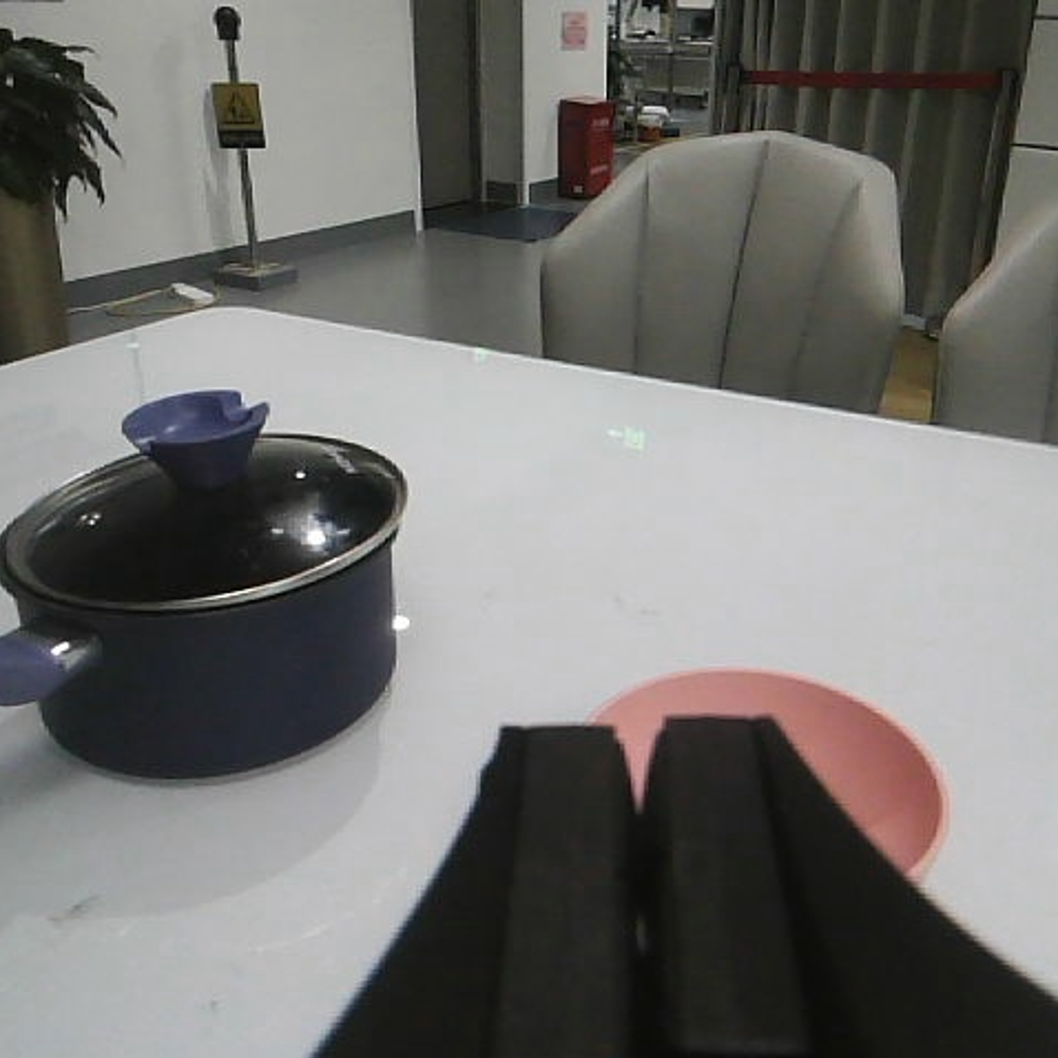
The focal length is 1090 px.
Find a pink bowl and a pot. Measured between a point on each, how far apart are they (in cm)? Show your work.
Pink bowl: at (877, 773), depth ≈ 42.7 cm
Pot: at (200, 585), depth ≈ 43.8 cm
Difference in the image plane ≈ 27.8 cm
Depth difference = 43.8 - 42.7 = 1.1 cm
Distance = sqrt(difference in the image plane^2 + depth difference^2) = sqrt(27.8^2 + 1.1^2) = 27.8 cm
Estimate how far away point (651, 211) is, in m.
1.443
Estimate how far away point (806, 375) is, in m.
1.372
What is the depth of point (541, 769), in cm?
10.2
